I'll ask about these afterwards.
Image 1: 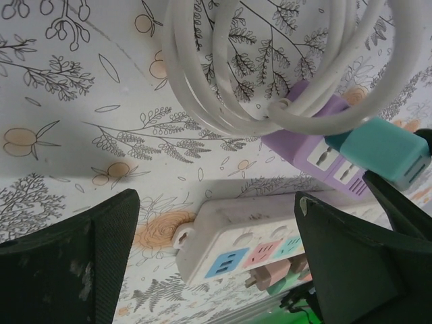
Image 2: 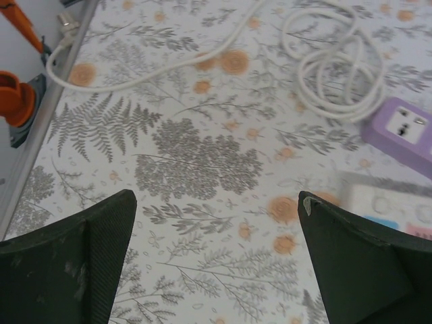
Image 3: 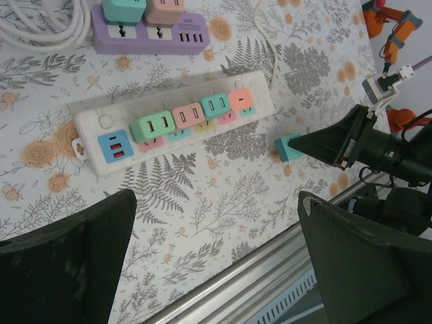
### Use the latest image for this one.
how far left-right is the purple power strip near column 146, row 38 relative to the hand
My estimate is 0.092 metres to the left.

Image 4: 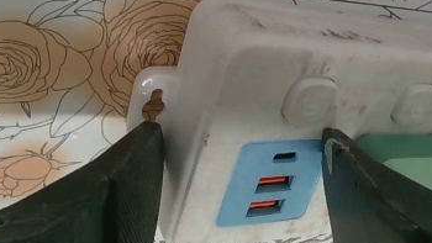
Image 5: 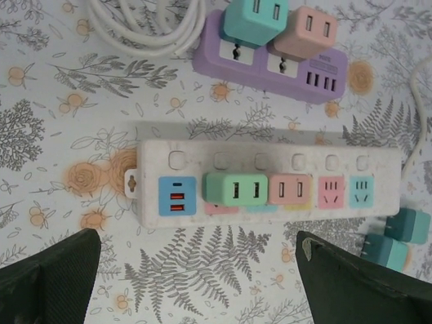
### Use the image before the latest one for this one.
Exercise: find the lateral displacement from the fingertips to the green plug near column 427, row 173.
0.055 metres to the right, approximately.

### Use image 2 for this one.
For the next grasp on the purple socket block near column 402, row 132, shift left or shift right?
Should be right.

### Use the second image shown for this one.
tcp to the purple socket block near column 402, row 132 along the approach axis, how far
About 0.128 metres.

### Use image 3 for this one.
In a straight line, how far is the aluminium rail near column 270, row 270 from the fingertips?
Roughly 0.375 metres.

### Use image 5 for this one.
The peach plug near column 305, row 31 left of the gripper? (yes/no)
no

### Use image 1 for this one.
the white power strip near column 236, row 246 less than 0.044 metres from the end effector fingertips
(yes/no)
no

